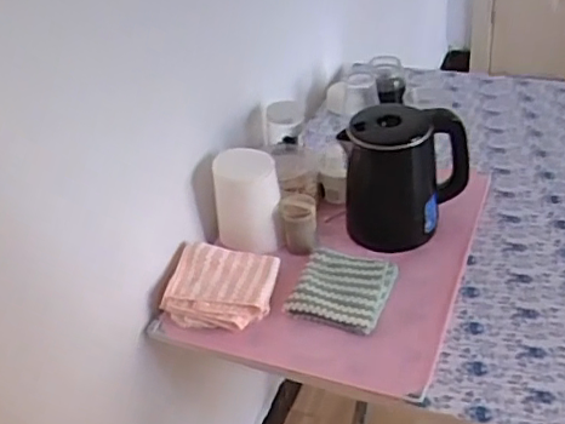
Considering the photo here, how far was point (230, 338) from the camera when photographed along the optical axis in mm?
856

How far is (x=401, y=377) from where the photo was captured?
2.527 ft

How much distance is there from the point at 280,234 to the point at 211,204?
0.357 ft

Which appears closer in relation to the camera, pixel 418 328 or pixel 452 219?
pixel 418 328

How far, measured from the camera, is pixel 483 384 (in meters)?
0.765

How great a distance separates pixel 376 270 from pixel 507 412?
0.839 ft

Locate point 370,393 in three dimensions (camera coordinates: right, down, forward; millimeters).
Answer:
(99, 204, 768)

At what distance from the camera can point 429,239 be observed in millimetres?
981

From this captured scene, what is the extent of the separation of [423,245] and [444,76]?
52.1 centimetres

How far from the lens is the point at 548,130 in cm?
118.9

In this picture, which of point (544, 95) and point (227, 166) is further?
point (544, 95)

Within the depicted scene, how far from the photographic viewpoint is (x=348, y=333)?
2.746 ft

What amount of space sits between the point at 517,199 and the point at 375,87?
393mm

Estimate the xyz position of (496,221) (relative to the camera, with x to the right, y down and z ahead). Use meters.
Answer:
(0.312, 0.013, 0.996)

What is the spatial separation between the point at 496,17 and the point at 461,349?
2007 millimetres

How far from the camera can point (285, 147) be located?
108.9 cm

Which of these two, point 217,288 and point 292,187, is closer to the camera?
point 217,288

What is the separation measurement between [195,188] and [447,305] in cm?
38.2

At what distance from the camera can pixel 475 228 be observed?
99.0cm

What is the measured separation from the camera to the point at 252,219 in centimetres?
98.0

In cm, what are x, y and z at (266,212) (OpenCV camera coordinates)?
(-2.3, 0.1, 96.7)

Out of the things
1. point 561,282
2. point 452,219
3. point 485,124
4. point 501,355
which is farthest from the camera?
point 485,124

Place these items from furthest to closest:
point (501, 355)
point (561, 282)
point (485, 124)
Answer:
1. point (485, 124)
2. point (561, 282)
3. point (501, 355)
